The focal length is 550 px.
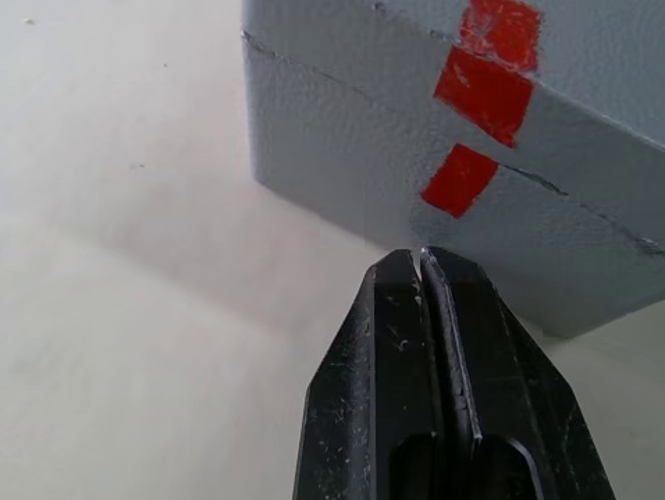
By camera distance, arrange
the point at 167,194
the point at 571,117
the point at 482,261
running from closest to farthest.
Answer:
1. the point at 571,117
2. the point at 482,261
3. the point at 167,194

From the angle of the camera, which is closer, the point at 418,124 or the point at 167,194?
the point at 418,124

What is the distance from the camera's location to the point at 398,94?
2.69 inches

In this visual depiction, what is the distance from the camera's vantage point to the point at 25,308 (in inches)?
4.03

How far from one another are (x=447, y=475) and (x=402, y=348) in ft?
0.050

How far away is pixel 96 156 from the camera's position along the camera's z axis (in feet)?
0.375

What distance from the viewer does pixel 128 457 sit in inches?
3.72

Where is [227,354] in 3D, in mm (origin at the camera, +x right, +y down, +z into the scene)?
(-19, 19, 102)

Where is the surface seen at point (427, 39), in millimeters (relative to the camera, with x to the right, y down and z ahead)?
(10, -23, 59)

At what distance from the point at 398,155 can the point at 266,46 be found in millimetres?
23

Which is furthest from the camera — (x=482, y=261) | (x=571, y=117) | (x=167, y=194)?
(x=167, y=194)

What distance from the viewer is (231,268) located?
108mm

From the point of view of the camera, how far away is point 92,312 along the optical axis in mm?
103

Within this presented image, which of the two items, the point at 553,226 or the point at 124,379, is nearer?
the point at 553,226

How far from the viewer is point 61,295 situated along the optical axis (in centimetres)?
10.4

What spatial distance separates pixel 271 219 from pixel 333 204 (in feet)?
0.060

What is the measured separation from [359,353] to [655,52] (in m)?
0.051

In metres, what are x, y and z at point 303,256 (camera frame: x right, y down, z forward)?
(-0.005, 0.001, 0.109)

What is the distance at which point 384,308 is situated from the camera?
0.252 ft

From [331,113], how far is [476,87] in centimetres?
2.3

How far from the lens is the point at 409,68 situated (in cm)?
6.4

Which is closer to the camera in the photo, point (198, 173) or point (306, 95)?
point (306, 95)

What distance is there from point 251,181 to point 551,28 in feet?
0.229
